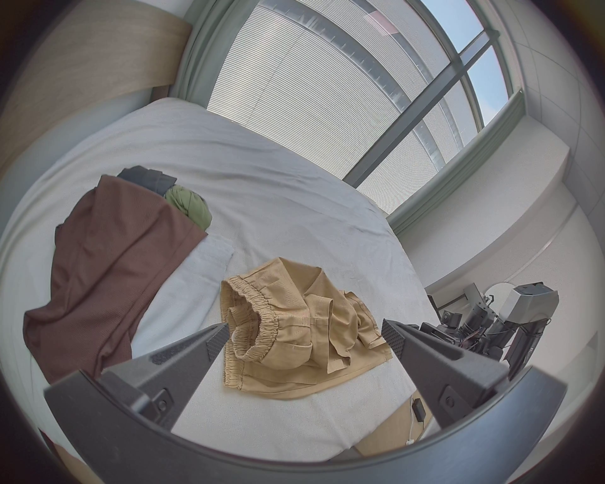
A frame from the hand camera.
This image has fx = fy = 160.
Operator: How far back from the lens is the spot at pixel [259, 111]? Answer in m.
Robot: 0.929
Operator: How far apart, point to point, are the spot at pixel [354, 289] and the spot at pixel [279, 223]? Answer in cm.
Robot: 32.6
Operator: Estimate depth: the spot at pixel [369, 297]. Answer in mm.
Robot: 542
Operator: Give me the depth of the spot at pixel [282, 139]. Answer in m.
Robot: 1.127
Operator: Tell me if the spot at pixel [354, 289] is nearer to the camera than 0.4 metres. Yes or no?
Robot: no
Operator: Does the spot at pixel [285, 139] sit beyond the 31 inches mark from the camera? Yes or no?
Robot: yes
